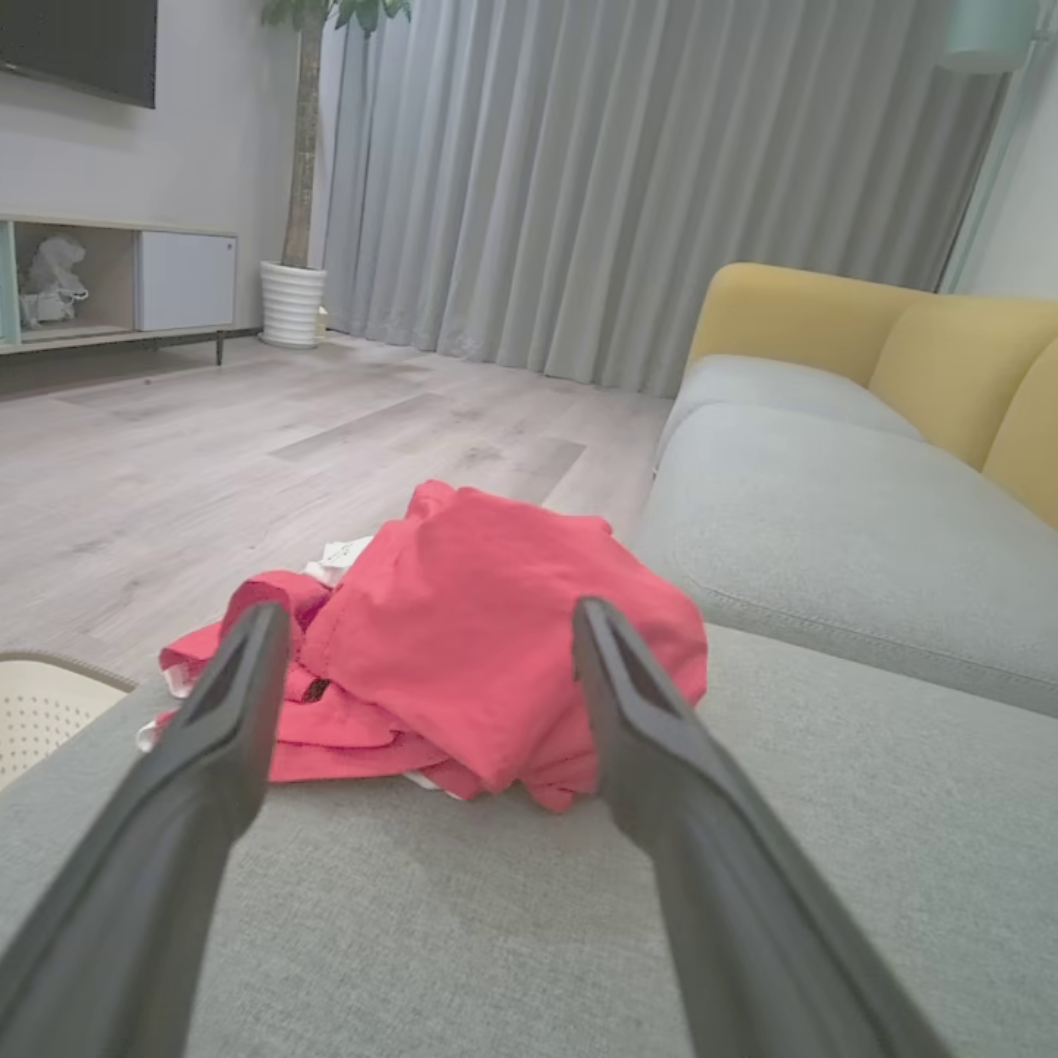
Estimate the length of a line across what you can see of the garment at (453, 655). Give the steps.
Physical span: about 16.3 cm
Edges: (307, 779), (606, 526)
Span in pixels = sqrt((606 - 307)^2 + (779 - 526)^2) = 392 px
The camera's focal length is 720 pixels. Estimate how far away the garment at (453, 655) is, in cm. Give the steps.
Depth = focal length * physical span / span in pixels = 720 * 16.3 / 392 = 29.9 cm
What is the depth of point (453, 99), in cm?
354.7
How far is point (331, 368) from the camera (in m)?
3.149
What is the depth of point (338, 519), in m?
1.559
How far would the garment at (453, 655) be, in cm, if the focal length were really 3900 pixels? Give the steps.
Depth = focal length * physical span / span in pixels = 3900 * 16.3 / 392 = 162.2 cm
